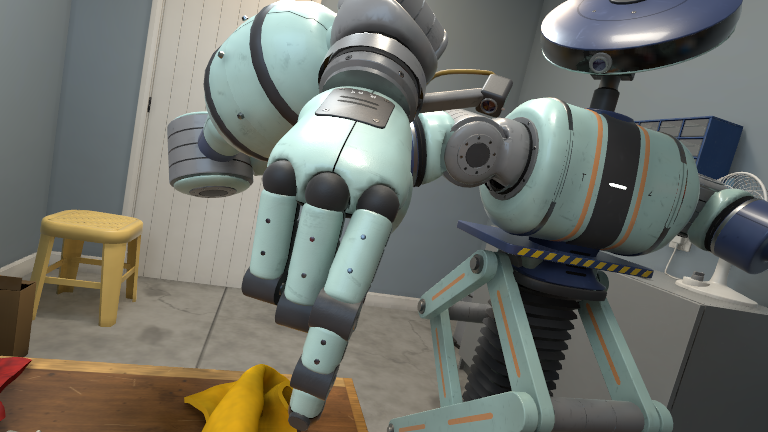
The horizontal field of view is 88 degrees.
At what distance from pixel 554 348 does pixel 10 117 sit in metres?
2.418

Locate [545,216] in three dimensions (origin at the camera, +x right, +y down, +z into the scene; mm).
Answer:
(230, 1, 563)

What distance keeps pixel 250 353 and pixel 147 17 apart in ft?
6.351

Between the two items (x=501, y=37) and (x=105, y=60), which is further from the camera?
(x=501, y=37)

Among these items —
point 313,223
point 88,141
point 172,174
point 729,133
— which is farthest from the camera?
point 88,141

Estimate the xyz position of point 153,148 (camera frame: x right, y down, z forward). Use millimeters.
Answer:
(-1369, -401, 2353)

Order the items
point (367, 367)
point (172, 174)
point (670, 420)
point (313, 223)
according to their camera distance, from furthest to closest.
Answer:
point (367, 367)
point (670, 420)
point (172, 174)
point (313, 223)

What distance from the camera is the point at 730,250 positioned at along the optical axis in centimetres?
61.5

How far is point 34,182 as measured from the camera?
2.105 m

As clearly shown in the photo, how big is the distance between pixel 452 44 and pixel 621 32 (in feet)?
7.615

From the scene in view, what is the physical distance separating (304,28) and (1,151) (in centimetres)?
228.0

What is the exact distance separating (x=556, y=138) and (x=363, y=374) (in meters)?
1.663

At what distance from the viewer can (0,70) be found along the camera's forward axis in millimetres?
1710

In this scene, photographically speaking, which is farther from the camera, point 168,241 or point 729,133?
point 168,241

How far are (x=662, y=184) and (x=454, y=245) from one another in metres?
2.371

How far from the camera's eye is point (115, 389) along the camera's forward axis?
0.391 metres

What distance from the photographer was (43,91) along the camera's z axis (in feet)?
6.679

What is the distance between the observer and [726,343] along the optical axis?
1.104 metres

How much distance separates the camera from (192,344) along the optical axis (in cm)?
184.2

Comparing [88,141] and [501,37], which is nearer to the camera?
[88,141]

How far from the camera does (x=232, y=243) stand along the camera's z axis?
2.560 metres

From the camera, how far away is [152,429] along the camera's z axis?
35.1 centimetres

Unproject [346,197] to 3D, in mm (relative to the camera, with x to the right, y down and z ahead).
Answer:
(-15, -7, 155)
